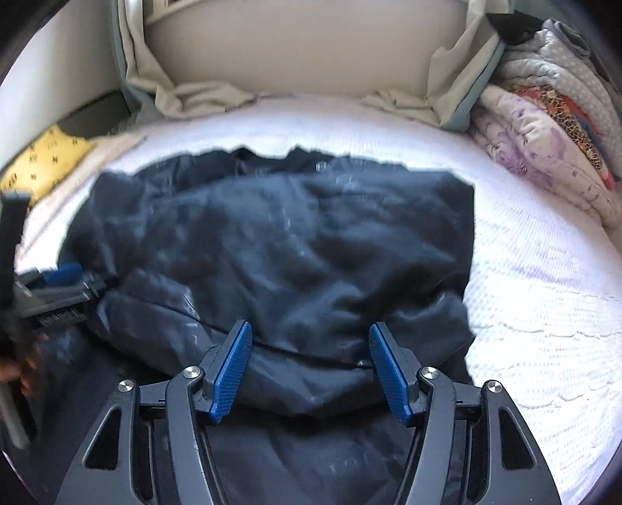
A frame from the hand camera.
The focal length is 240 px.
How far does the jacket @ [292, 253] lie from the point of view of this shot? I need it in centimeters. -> Roughly 13.6 cm.
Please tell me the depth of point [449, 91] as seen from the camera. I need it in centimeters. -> Roughly 44.8 cm.
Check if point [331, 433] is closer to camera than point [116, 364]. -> Yes.
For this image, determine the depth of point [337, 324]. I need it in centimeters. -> Roughly 11.8 cm.
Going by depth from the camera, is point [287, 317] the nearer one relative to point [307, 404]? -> No.
